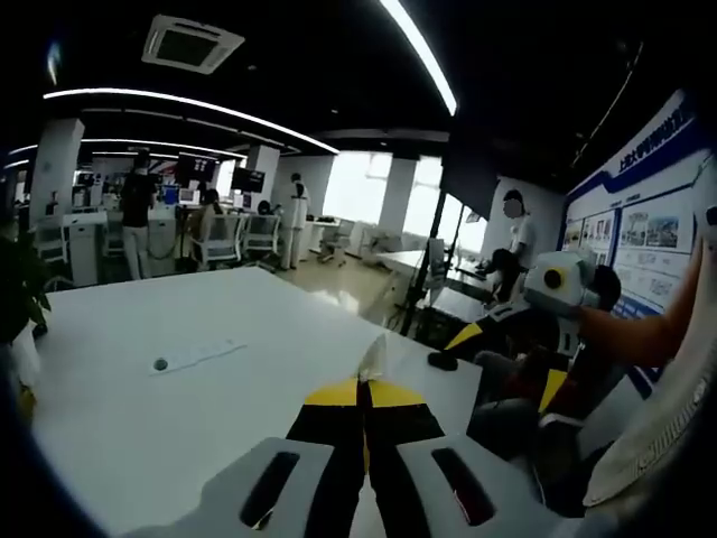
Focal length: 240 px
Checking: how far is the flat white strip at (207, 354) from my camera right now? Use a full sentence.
The distance between the lens and the flat white strip at (207, 354) is 0.47 m.
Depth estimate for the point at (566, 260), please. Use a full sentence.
From the viewpoint of this photo, the point at (566, 260) is 0.19 m away.
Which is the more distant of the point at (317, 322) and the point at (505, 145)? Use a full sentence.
Of the pair the point at (317, 322) and the point at (505, 145), the one farther out is the point at (505, 145).
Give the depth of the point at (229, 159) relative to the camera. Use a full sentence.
The estimated depth of the point at (229, 159) from the camera is 5.73 m.
